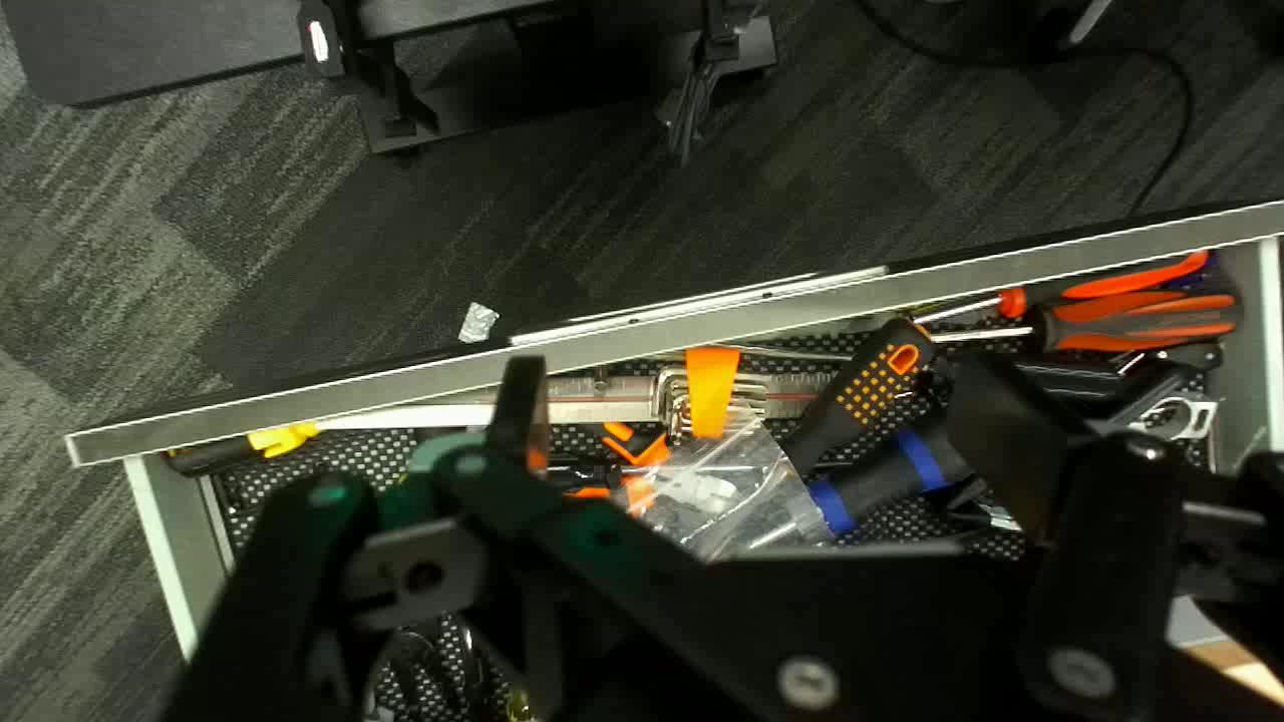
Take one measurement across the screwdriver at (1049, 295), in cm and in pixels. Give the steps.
Actual span: about 15.3 cm
Endpoints: (916, 321), (1203, 266)
Span in the image = sqrt((1203 - 916)^2 + (321 - 266)^2) = 292 px
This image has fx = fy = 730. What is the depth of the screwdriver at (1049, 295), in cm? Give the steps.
Distance from the camera = focal length * actual span / span in the image = 730 * 15.3 / 292 = 38.2 cm
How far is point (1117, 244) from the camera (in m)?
0.361
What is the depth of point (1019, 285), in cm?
36.4
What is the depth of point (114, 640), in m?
1.200
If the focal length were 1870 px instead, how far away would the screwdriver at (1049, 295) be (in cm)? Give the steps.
Distance from the camera = focal length * actual span / span in the image = 1870 * 15.3 / 292 = 98.0 cm
